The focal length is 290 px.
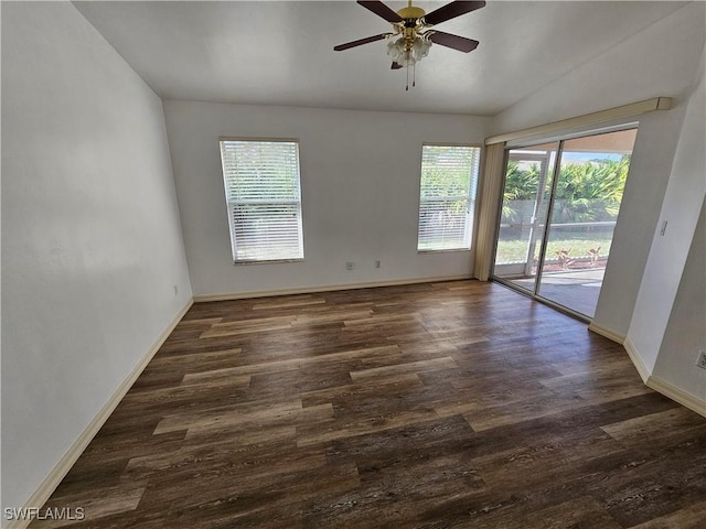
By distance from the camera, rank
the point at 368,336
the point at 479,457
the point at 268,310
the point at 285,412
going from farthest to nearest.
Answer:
the point at 268,310 > the point at 368,336 > the point at 285,412 > the point at 479,457

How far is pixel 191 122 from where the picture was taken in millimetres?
3391

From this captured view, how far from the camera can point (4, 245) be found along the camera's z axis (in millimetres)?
1306

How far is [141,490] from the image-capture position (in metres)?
1.46

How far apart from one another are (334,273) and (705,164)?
3.61 m

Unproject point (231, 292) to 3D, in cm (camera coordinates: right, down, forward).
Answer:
(-168, 39, 400)

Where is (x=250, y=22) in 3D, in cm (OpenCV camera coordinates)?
(-76, -181, 218)

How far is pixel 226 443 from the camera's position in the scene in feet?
5.70

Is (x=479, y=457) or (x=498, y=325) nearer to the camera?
(x=479, y=457)

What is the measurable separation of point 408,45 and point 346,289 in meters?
3.15

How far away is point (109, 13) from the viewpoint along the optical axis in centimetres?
198

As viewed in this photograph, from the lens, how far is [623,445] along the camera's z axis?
5.59ft

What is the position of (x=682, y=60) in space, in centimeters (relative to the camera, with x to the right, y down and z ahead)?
(252, -157, 222)

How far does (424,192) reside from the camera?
14.3ft

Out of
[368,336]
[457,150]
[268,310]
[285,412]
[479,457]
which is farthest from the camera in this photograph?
[457,150]

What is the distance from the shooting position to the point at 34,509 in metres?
1.35

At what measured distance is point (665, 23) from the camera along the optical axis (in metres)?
2.28

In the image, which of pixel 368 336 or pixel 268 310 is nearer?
pixel 368 336

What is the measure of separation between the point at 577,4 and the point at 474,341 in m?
2.82

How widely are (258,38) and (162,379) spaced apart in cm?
286

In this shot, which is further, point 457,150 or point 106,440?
point 457,150

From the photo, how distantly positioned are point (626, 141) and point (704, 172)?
105 centimetres

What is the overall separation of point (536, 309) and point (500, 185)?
187cm
